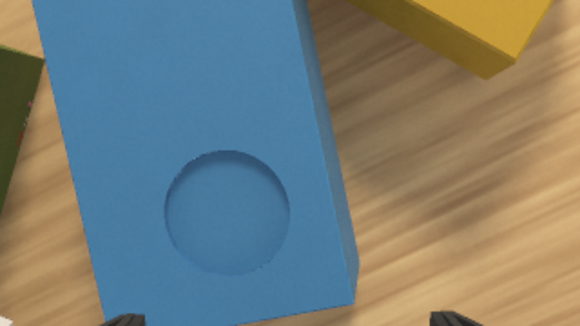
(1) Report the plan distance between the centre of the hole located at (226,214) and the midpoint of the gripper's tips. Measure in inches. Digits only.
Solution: 1.3
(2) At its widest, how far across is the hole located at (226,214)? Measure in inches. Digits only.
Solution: 1.3
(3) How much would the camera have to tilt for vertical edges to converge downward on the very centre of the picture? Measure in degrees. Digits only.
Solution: 7
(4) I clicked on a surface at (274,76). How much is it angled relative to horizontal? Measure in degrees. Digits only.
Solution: 0
